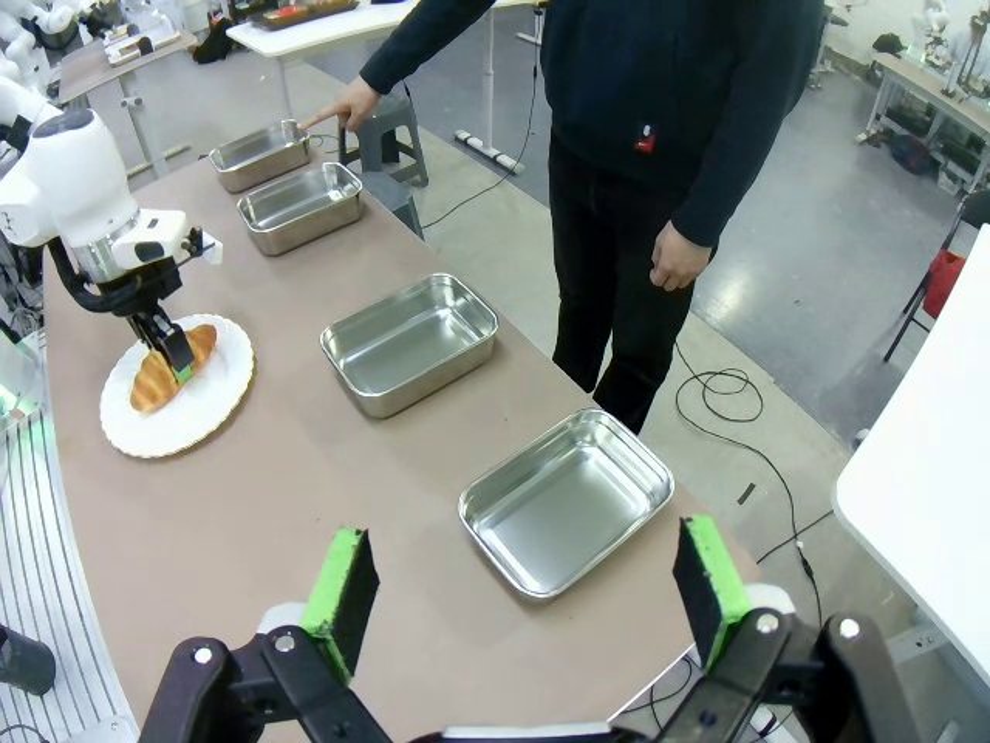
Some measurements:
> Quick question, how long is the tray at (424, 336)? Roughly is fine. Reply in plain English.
Roughly 19 cm at its longest.
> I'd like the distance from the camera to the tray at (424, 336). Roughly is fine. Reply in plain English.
68 cm.
